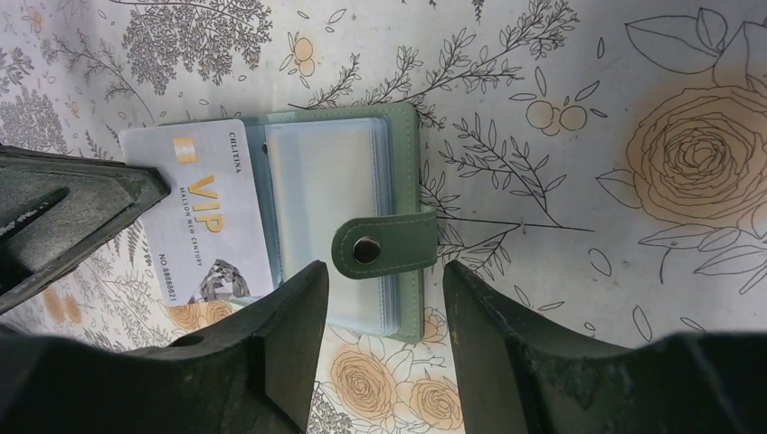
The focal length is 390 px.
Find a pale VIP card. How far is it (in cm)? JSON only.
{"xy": [203, 228], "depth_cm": 18.4}
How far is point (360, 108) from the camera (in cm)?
16.0
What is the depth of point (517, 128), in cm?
13.6
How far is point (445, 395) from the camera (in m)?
0.18
